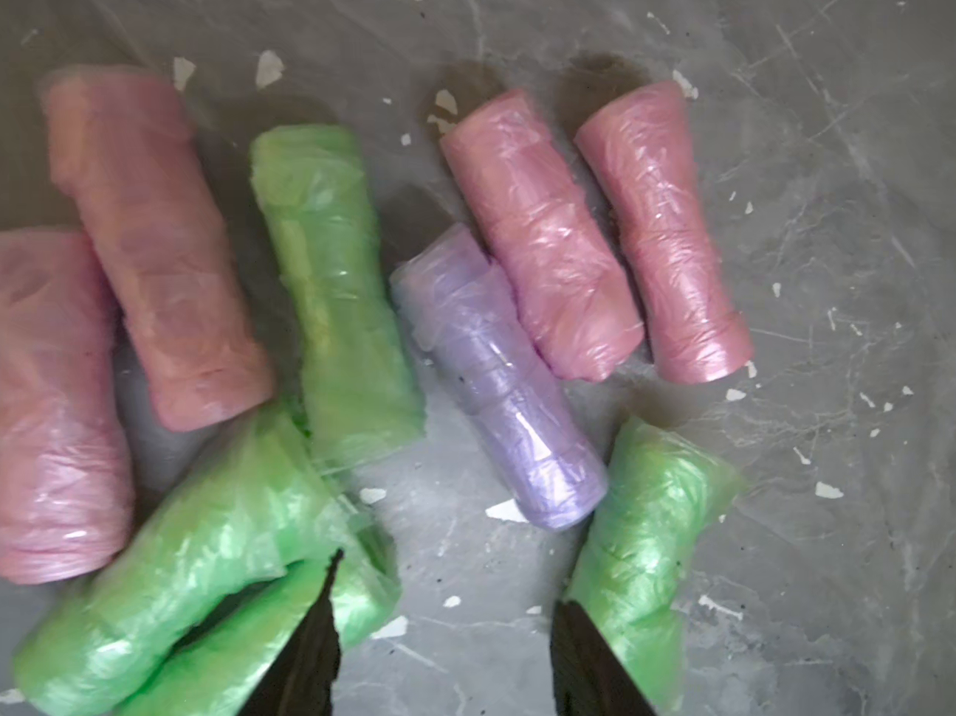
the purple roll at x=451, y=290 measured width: 3.3 centimeters
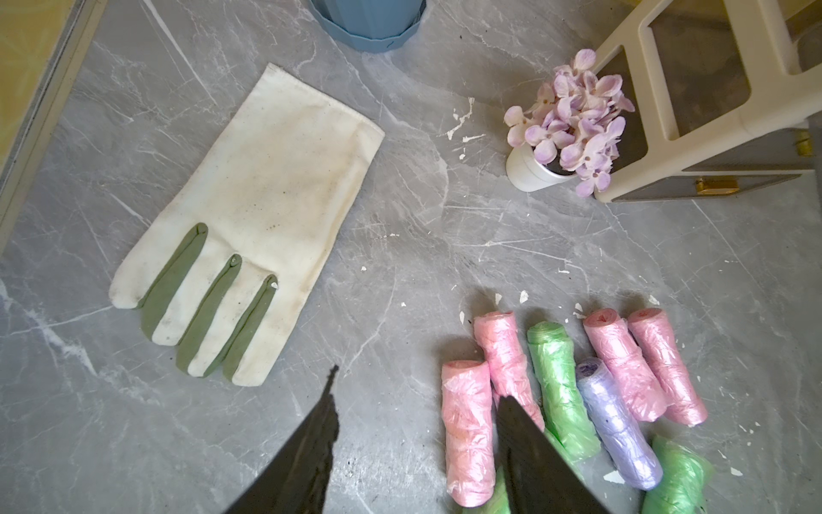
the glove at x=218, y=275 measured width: 13.4 centimeters
